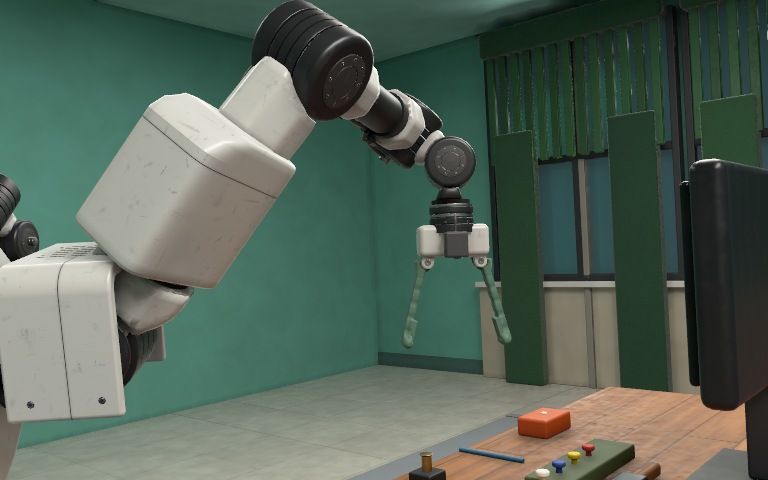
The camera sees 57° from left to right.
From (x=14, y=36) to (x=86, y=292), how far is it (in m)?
5.074

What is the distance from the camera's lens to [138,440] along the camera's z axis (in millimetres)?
4933

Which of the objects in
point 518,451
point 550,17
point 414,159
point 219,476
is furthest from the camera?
point 550,17

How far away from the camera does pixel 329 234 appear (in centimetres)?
718.1

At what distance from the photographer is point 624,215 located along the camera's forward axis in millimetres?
5578

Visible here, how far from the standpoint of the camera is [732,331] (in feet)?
3.700

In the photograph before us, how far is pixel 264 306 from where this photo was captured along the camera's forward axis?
651.2 centimetres

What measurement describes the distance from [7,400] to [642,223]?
5361mm

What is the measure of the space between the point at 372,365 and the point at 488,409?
7.893ft

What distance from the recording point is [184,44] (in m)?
5.988

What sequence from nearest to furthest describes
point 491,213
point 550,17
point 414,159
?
1. point 414,159
2. point 550,17
3. point 491,213

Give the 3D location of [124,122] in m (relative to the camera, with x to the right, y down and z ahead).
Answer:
(-2.034, -0.921, 5.545)

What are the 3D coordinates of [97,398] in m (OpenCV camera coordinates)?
(-0.279, 0.155, 0.690)

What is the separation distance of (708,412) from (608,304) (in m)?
3.899

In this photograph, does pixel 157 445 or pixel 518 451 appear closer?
pixel 518 451

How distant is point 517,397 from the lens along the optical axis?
5.720 m

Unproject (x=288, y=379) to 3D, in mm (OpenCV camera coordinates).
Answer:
(-903, 1319, 6691)

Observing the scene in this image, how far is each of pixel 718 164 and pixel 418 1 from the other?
16.343 ft

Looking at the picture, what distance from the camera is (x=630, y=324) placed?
18.262 feet

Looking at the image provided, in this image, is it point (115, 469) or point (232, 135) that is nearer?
point (232, 135)

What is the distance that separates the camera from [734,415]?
200.0 centimetres

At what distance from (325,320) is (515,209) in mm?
2222

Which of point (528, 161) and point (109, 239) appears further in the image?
point (528, 161)
